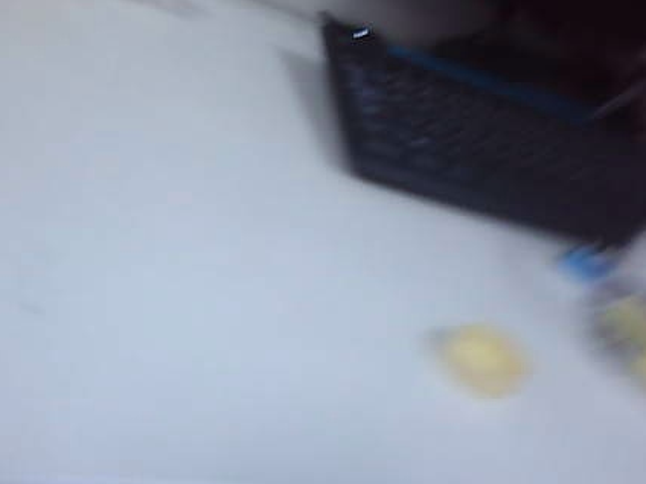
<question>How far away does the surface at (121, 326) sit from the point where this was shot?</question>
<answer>roughly 22.5 centimeters</answer>
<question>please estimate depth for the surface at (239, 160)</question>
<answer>roughly 34.4 centimeters</answer>
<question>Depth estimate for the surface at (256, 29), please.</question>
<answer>roughly 50.1 centimeters</answer>
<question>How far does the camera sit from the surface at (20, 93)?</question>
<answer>roughly 30.9 centimeters</answer>
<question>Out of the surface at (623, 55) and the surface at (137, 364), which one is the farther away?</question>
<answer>the surface at (623, 55)</answer>
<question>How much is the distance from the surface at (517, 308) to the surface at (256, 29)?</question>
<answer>roughly 28.1 centimeters</answer>
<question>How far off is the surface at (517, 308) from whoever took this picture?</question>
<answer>roughly 34.6 centimeters</answer>
